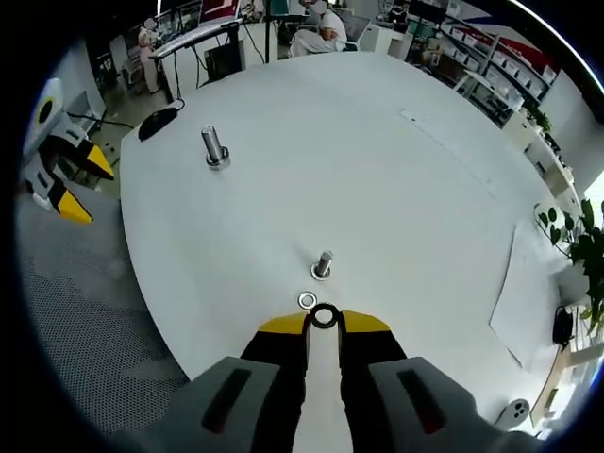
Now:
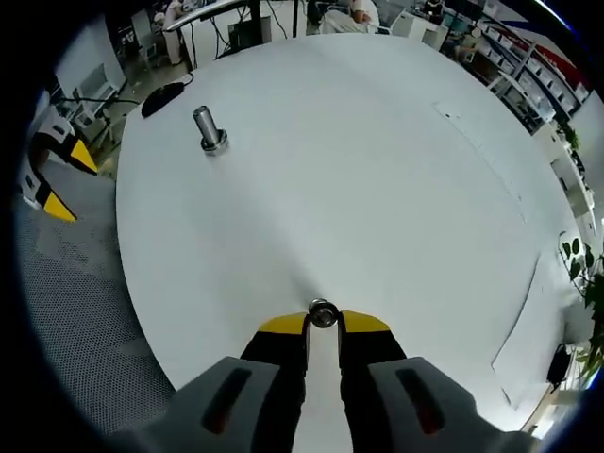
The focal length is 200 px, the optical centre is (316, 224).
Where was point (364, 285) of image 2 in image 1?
[359, 261]
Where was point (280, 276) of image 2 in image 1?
[289, 261]
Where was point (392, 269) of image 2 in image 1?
[380, 246]
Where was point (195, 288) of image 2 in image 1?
[213, 282]
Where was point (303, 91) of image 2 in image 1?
[287, 112]
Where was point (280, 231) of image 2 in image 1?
[285, 225]
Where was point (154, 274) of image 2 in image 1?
[170, 276]
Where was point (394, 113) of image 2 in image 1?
[367, 124]
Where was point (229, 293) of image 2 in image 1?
[246, 281]
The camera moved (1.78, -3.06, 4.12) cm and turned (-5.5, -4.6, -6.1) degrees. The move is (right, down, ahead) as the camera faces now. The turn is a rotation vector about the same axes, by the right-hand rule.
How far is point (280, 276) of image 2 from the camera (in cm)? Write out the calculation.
Same point in image 1: (289, 261)
Lens distortion: small
Without the rotation = (289, 261) rotated by (5.5, 4.6, 6.1) degrees = (303, 239)
Shift in y = 239 - 276 = -37 px
Pixels from centre = 239 - 224 = 15 px
Depth = (focal length * move down - pixels from centre * move ahead) / shift = (200 * (-3.06) - 15 * 4.12) / (-37) = (-612 - 61.8) / (-37) = -673.8 / (-37) = 18.2 cm
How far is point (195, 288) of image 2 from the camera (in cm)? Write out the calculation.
Same point in image 1: (213, 282)
Lens distortion: too large to triangulate
Estimated depth ~ 16.5 cm
